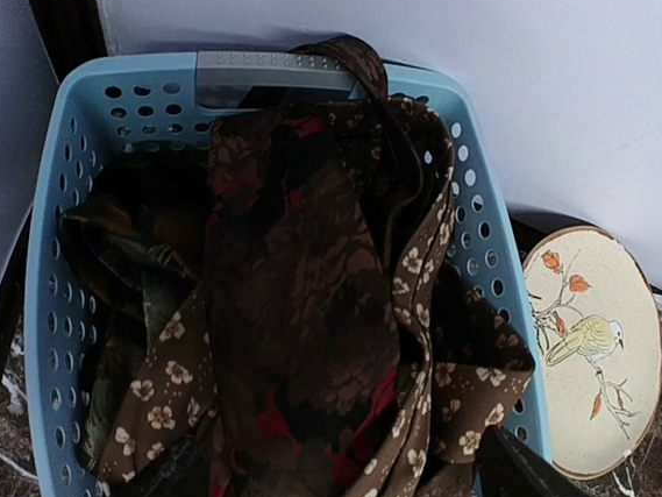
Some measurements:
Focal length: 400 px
How much more remote from the camera is the surface at x=514, y=184 than the surface at x=329, y=65? No need to be exact.
=> 9 cm
how far the surface at x=37, y=143 from the surface at x=275, y=35
No need to be exact.
=> 18 cm
What's the z-distance of the surface at x=598, y=163 from the camera? No need to be exact.
=> 23 cm
is the surface at x=122, y=400 nearer to camera compared to the surface at x=275, y=35
Return a boolean.
=> true
How far off is the surface at x=122, y=400 from the surface at x=514, y=184? No need to be exact.
=> 28 cm
Tell me the distance from the camera to the surface at x=37, y=143. No need to be exact.
=> 22 cm
